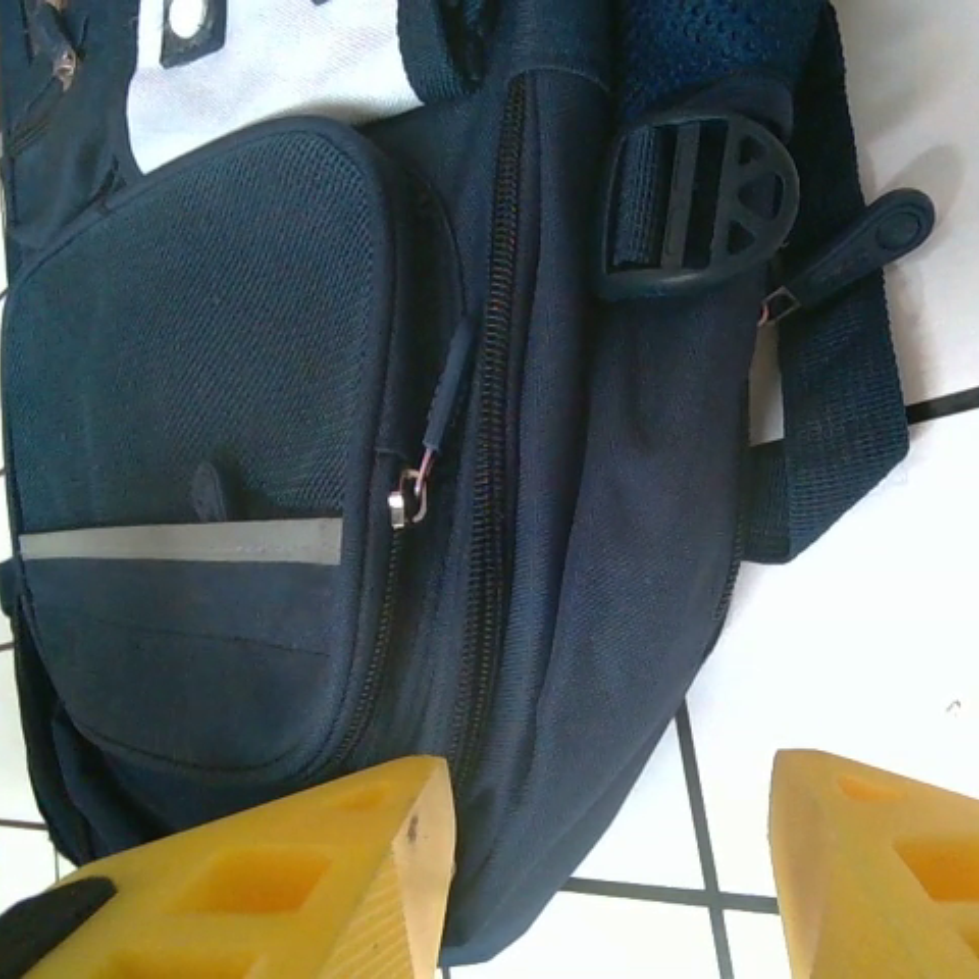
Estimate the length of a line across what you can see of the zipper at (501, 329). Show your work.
Real size ≈ 14.0 cm
Opposite edges: (470, 778), (519, 78)
Size in pixels = √((519 - 470)² + (778 - 78)²) = 702 px
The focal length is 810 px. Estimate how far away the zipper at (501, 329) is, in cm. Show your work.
Distance = focal length · real size / size in pixels = 810 · 14.0 / 702 = 16.2 cm
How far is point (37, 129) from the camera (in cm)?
27.6
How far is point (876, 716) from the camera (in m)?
0.166
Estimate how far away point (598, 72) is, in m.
0.154
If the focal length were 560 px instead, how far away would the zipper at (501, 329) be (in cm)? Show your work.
Distance = focal length · real size / size in pixels = 560 · 14.0 / 702 = 11.2 cm
